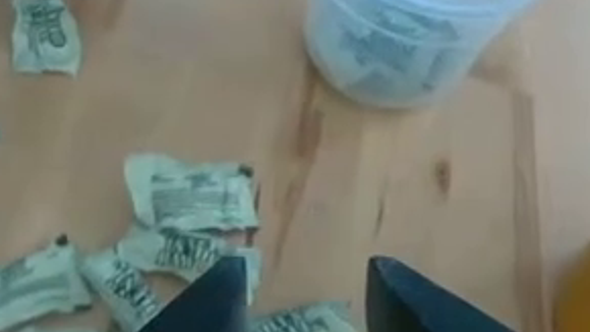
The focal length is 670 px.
Next: overall length of the scattered sachets. Round it. Answer in a sentence.
I'd say 0.05m.
Tell me the distance between the camera and the scattered sachets. Round it. Answer in a sentence.
It's roughly 0.27m from the lens.
What's the minimum gripper opening that fits around the scattered sachets? Round it. Answer in a sentence.
I'd estimate 0.03m.
